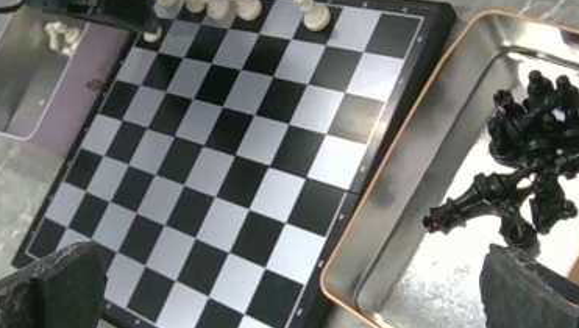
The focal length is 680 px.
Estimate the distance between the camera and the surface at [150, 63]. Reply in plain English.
I'd say 0.567 m.
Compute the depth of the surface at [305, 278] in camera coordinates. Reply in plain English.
Close to 0.415 m.
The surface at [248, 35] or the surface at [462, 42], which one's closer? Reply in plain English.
That would be the surface at [462, 42].
